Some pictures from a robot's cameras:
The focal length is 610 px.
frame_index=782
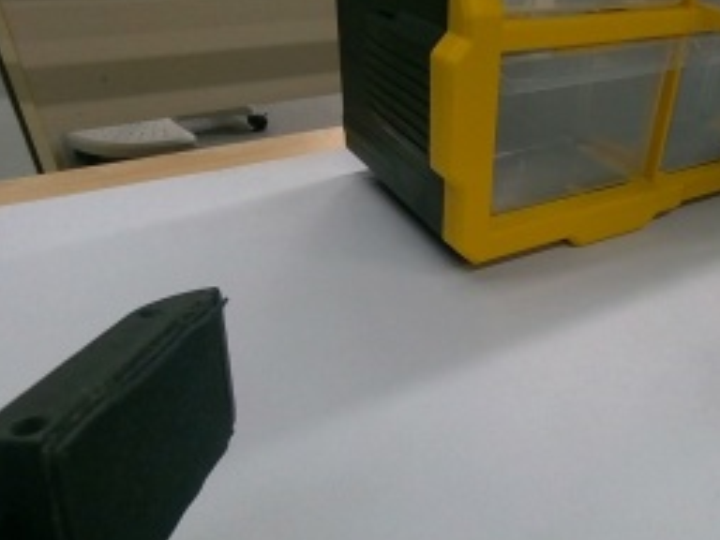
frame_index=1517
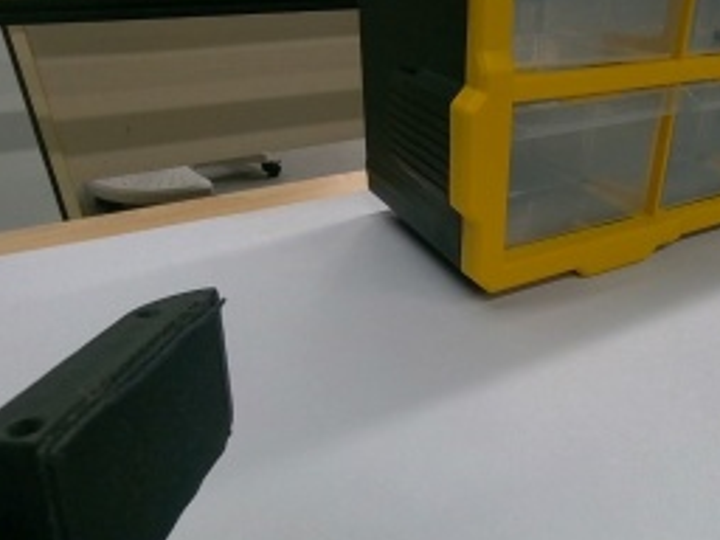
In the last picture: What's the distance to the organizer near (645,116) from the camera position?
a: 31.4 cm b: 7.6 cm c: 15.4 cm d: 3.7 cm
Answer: a: 31.4 cm
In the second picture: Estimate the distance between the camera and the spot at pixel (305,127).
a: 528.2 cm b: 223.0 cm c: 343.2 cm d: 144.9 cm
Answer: d: 144.9 cm
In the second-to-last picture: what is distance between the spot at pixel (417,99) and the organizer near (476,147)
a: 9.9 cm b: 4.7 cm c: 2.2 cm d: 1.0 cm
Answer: b: 4.7 cm
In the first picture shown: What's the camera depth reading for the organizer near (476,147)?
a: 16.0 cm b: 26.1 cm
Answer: b: 26.1 cm
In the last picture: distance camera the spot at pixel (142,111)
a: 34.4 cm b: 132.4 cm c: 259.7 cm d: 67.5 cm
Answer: b: 132.4 cm
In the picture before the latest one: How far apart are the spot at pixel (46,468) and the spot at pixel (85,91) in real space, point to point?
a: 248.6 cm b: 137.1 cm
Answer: b: 137.1 cm
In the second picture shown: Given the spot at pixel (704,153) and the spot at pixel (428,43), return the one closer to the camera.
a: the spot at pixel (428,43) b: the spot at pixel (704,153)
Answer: a: the spot at pixel (428,43)
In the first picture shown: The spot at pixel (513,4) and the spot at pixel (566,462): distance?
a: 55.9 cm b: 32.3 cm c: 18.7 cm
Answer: c: 18.7 cm
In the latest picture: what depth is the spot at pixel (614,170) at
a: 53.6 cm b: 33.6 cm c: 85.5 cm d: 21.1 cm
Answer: b: 33.6 cm
